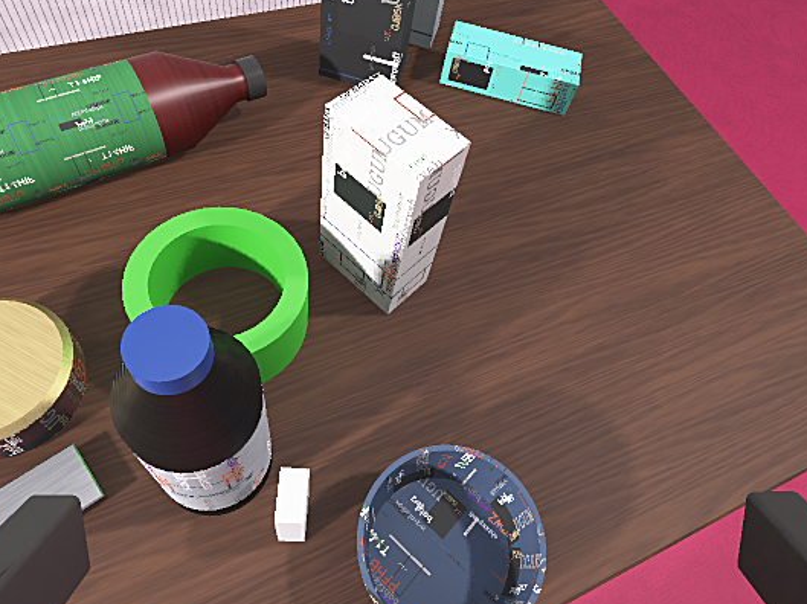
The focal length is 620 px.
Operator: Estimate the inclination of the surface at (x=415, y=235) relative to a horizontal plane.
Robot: about 90°
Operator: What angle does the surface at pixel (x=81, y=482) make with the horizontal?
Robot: about 0°
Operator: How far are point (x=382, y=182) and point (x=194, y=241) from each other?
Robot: about 13.4 centimeters
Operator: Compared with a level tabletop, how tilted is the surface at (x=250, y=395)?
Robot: about 62°
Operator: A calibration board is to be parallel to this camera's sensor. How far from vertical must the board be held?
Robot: about 60°
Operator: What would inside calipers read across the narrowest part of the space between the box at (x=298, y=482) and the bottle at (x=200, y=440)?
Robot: about 1.2 centimeters
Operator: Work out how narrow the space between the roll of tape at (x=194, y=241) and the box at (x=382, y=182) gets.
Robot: about 2.6 centimeters
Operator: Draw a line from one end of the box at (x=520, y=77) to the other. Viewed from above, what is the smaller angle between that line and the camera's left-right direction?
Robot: about 13°
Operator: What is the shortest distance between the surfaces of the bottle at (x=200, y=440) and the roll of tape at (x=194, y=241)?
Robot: about 0.9 centimeters
